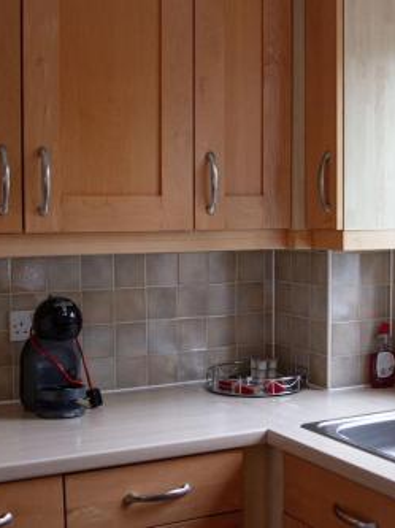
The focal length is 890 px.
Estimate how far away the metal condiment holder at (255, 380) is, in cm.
265.8
